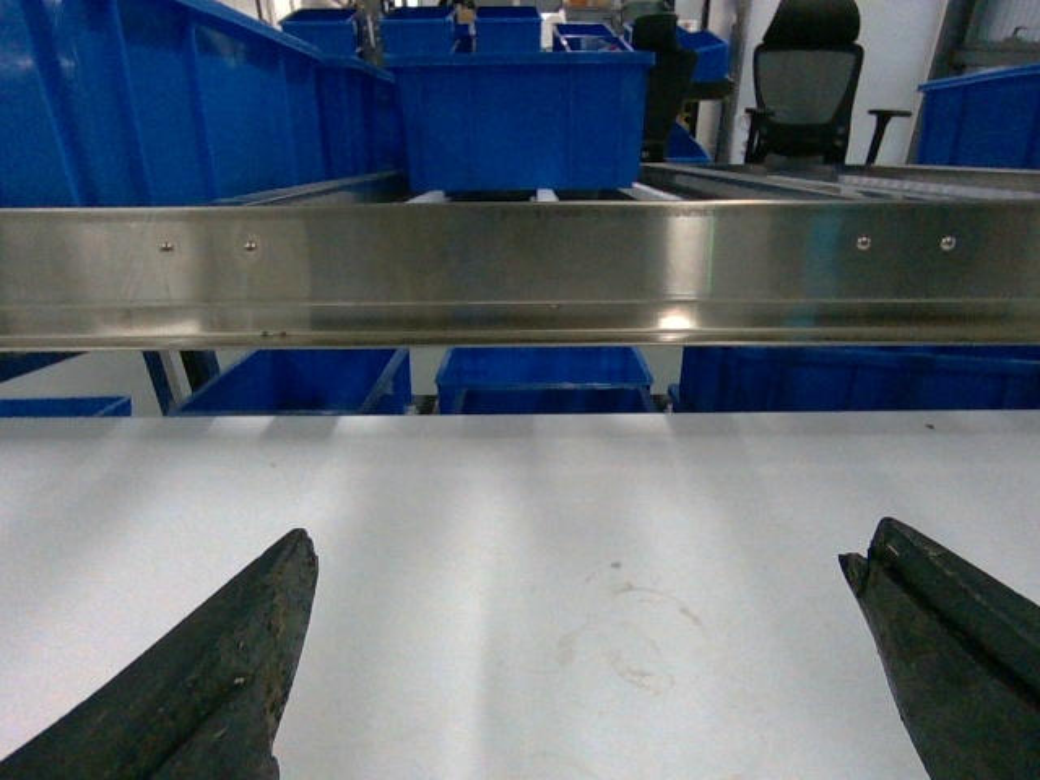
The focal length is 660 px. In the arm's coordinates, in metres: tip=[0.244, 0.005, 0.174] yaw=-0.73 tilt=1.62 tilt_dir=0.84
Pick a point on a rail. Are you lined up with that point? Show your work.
Rail: pixel (520, 268)
Spot straight below the gripper: below the image
Gap right in the image ≈ -0.015 m
Gap up in the image ≈ 0.365 m
Image right, in the arm's axes = (cos(yaw), sin(yaw)) = (cos(-0.73), sin(-0.73)) = (0.745, -0.667)
Image up, in the arm's axes = (-sin(yaw), cos(yaw)) = (0.667, 0.745)
Move = gap right × image right + gap up × image up = -0.015 × (0.745, -0.667) + 0.365 × (0.667, 0.745) = (0.232, 0.282) m
New position = tip + move = (0.244, 0.005) + (0.232, 0.282) = (0.476, 0.287) m
Length of the move = √(0.232² + 0.282²) = 0.365 m
Lined up (within 0.02 m)? 0.365 ≥ 0.02, so no
